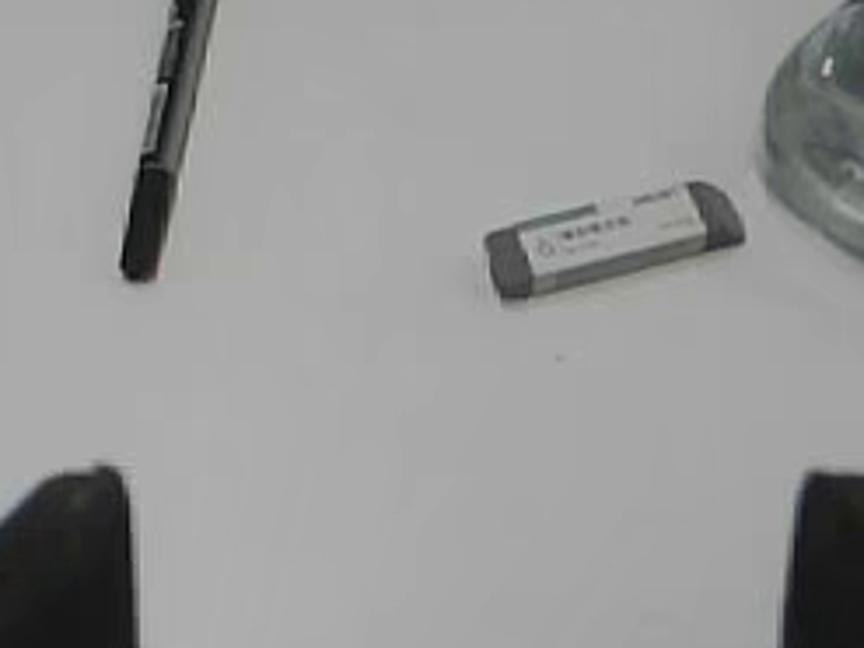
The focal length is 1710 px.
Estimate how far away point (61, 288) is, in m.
0.405
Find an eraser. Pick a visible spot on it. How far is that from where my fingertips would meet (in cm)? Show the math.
Where the fingertips would meet: at (464, 604), depth: about 12.0 cm
Eraser: at (606, 239), depth: about 41.5 cm
Forward = object depth - fingertip depth = 41.5 - 12.0 = 29.5 cm
Right of the fingertips: about 4.0 cm
Down from the fingertips: about -0.8 cm
Straight-line distance = sqrt(forward^2 + right^2 + down^2) = sqrt(29.5^2 + 4.0^2 + (-0.8)^2) = 29.8 cm
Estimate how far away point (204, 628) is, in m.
0.354
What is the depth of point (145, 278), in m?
0.407
